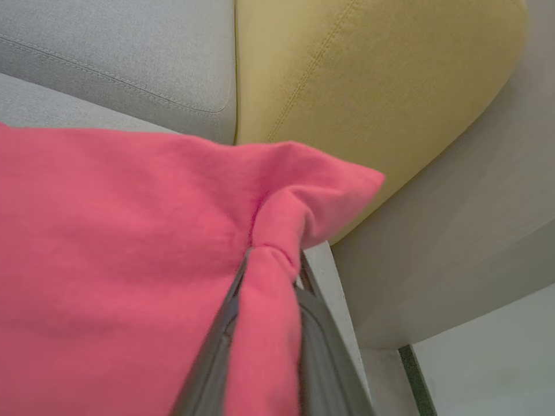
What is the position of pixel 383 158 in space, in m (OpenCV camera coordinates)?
(0.168, -0.078, 0.466)

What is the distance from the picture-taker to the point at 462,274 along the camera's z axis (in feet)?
1.406

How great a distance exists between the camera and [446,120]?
0.429 meters

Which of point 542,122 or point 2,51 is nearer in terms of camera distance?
point 2,51

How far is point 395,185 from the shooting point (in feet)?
1.697

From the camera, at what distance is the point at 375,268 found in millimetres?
561

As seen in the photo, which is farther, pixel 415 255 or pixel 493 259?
pixel 415 255

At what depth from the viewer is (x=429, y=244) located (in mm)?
481

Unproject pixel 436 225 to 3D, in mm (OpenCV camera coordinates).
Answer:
(265, 29, 477)

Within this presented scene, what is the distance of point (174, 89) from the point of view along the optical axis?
0.440 m

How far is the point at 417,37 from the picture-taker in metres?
0.348

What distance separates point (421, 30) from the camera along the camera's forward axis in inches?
13.53

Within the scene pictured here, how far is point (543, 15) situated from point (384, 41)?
282 mm

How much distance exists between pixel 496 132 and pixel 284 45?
340 mm

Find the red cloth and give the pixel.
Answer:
[74, 259]

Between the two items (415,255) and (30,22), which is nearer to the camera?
(30,22)

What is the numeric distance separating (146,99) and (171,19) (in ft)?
0.867

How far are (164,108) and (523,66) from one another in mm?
529
